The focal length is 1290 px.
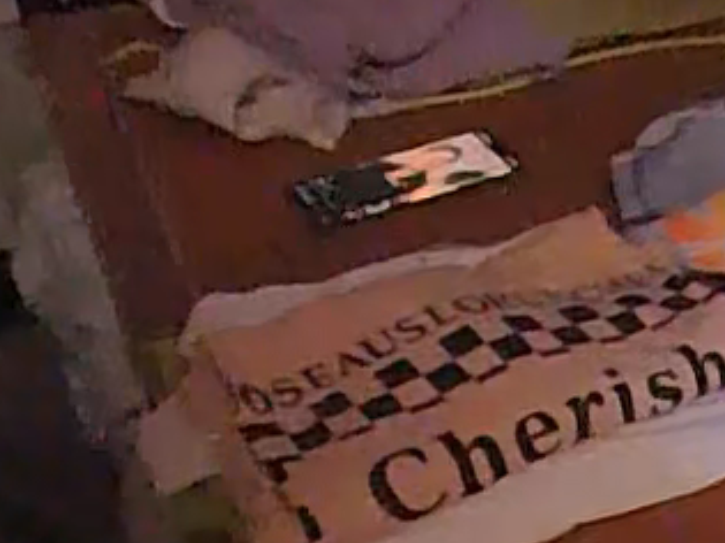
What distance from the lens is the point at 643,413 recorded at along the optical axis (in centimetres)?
65.0

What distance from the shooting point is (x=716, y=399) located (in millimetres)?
662

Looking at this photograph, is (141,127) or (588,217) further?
(141,127)

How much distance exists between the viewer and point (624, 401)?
64.5cm

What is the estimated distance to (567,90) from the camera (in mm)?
1069

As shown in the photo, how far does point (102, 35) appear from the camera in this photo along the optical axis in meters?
1.151

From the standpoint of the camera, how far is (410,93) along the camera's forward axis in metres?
1.029

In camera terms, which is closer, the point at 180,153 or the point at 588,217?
the point at 588,217

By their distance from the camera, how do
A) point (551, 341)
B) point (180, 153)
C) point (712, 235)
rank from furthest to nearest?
1. point (180, 153)
2. point (712, 235)
3. point (551, 341)

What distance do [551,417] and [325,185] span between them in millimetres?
369

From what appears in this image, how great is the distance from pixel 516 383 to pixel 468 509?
0.239ft

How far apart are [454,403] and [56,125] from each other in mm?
622

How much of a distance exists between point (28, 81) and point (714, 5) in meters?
0.631

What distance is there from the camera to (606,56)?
1.093m

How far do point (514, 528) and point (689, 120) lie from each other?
0.388 metres

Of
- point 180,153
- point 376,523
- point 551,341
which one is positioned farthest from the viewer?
point 180,153

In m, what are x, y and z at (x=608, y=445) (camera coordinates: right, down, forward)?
(0.124, 0.087, 0.635)

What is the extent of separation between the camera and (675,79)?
106.7 cm

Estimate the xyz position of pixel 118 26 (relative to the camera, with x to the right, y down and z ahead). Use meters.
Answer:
(-0.203, -0.206, 1.136)

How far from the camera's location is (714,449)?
2.094 feet

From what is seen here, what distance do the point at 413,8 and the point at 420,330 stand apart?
0.536m

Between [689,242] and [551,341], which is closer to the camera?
[551,341]

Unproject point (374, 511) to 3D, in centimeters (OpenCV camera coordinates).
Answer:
(0.5, 11.3, 60.2)
